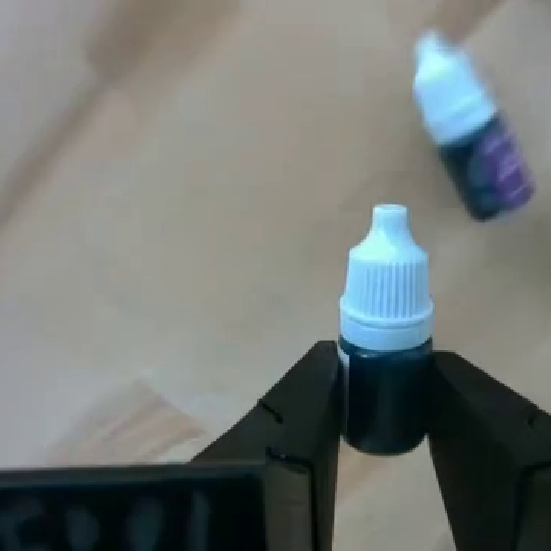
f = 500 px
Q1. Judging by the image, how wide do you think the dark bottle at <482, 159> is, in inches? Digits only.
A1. 0.7

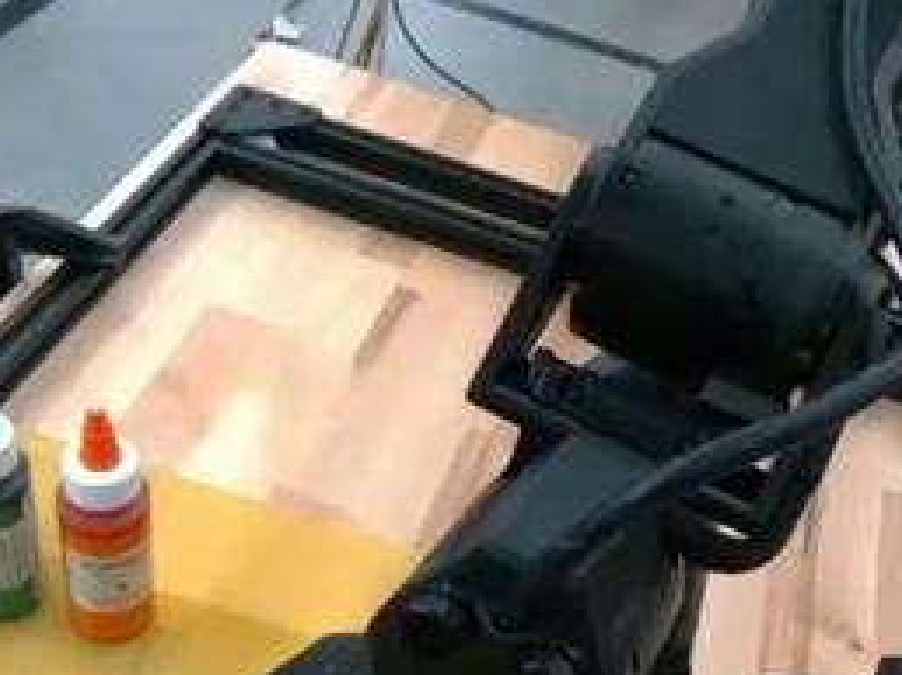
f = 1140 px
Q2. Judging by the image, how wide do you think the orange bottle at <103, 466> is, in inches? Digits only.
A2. 1.2

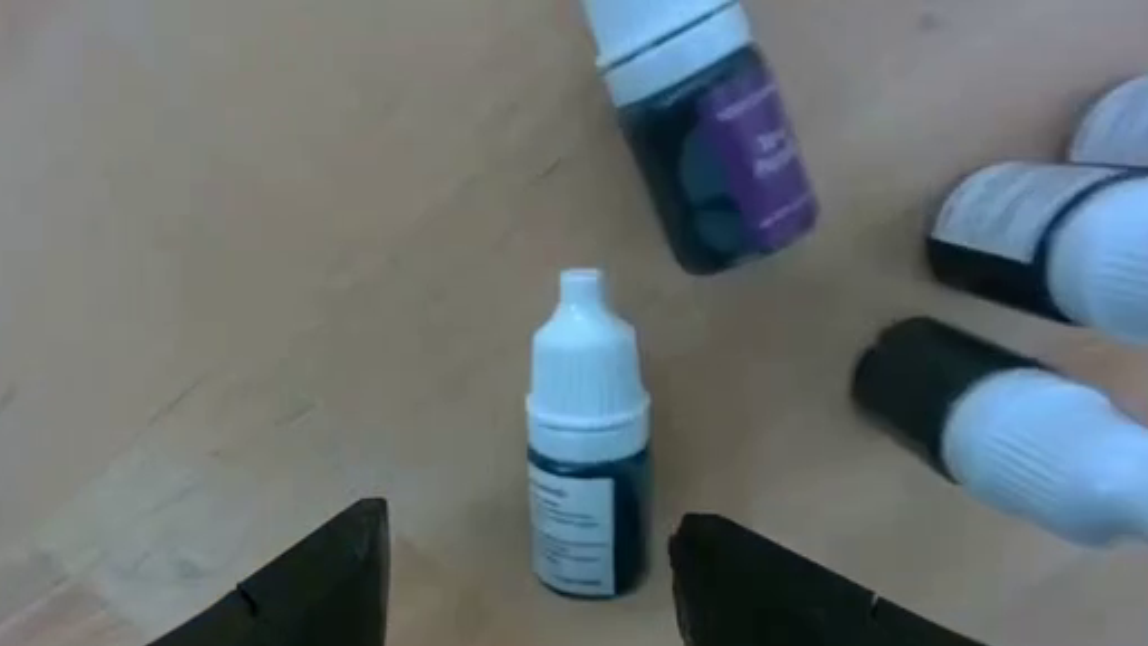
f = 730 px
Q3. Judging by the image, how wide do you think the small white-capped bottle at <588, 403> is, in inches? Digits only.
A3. 0.7

